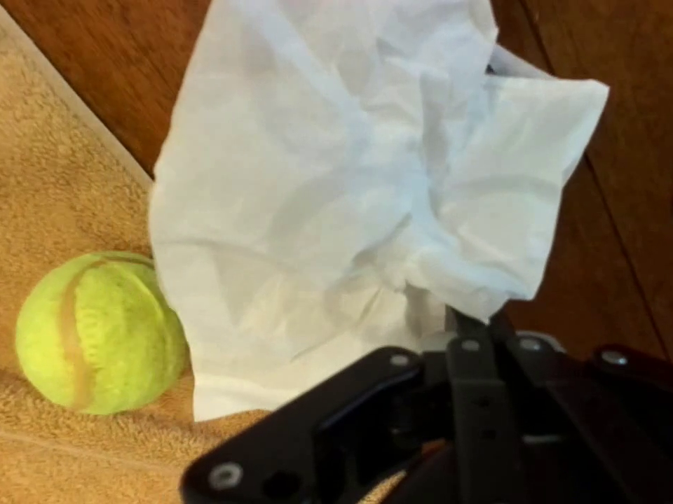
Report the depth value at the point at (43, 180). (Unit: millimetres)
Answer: 224 millimetres from the camera.
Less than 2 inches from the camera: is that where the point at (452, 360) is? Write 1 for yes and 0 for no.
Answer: 0
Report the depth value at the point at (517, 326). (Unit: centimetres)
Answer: It's 23.8 centimetres away.
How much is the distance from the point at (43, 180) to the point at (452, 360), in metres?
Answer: 0.190 metres or so.
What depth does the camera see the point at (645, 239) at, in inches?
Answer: 8.5 inches or so.
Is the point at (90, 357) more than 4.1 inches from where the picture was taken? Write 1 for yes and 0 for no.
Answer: 1
